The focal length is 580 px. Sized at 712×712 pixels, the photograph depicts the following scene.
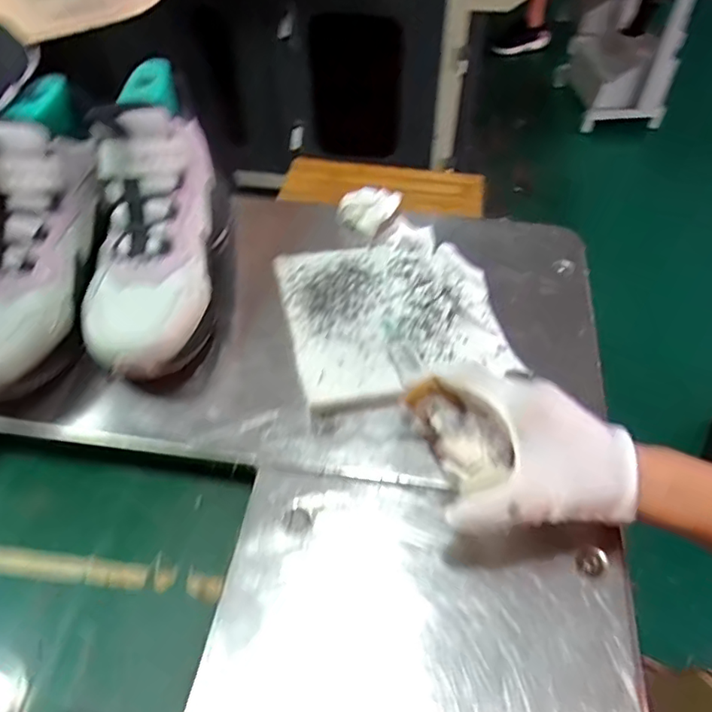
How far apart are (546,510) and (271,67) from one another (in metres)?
1.402

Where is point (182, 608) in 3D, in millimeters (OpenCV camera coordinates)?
(-111, 161, 368)

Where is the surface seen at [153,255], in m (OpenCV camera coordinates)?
(-0.148, -0.073, 0.422)

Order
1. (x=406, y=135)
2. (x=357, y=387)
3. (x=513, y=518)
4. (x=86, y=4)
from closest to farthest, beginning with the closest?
(x=513, y=518)
(x=357, y=387)
(x=86, y=4)
(x=406, y=135)

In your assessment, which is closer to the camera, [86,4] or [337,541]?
[337,541]

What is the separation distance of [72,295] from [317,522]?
25.2cm

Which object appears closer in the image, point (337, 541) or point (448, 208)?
point (337, 541)

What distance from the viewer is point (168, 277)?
41.7 cm

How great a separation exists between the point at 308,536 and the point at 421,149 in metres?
1.429

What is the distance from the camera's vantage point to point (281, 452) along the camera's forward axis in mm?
399

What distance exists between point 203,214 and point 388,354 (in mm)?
189

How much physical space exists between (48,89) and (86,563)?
346 mm

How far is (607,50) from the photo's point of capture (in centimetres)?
210.8

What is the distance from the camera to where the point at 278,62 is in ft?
4.639

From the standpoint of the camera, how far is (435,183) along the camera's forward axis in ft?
3.460

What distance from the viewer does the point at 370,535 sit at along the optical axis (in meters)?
0.364

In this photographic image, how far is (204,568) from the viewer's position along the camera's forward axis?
0.383 m

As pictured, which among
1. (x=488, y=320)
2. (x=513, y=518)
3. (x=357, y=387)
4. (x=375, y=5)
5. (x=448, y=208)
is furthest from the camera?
(x=375, y=5)

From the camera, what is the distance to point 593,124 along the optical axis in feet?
6.769

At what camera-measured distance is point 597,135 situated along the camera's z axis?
85.34 inches

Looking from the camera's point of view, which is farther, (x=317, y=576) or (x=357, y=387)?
(x=357, y=387)

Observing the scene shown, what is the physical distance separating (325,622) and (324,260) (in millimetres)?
285

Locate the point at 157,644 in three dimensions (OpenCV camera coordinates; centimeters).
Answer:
(-12.1, 17.6, 35.2)
